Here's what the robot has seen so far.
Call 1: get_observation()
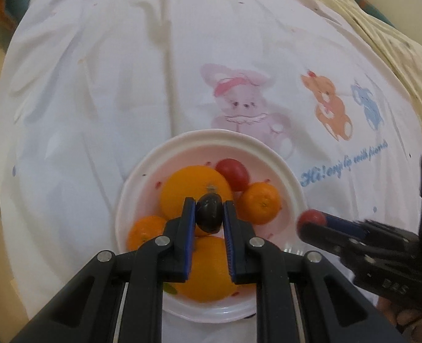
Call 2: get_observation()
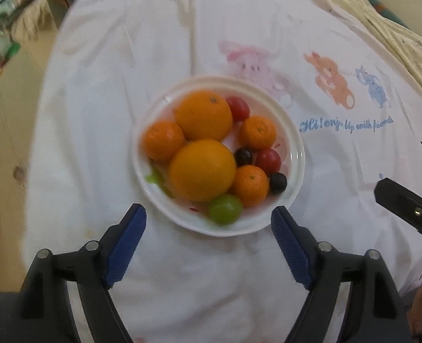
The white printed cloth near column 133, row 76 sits 22 centimeters from the camera.
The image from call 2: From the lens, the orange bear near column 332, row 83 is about 28 centimeters away.
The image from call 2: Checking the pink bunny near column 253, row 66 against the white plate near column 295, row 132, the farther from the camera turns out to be the pink bunny.
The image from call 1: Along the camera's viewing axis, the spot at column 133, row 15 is 22 centimeters out.
